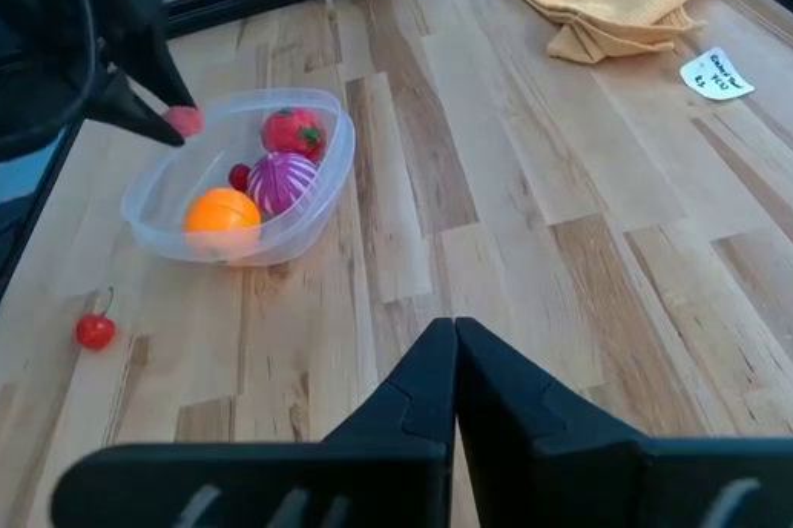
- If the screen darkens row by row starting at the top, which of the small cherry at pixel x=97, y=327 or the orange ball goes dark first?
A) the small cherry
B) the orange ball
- B
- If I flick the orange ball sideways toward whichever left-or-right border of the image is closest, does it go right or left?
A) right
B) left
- B
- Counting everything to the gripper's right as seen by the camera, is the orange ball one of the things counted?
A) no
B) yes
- A
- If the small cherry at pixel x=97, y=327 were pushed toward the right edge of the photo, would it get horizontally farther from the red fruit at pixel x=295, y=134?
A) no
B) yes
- A
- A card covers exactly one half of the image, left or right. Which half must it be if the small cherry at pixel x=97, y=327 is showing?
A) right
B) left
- A
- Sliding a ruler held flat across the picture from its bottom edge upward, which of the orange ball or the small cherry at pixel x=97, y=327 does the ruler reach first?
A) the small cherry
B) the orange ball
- A
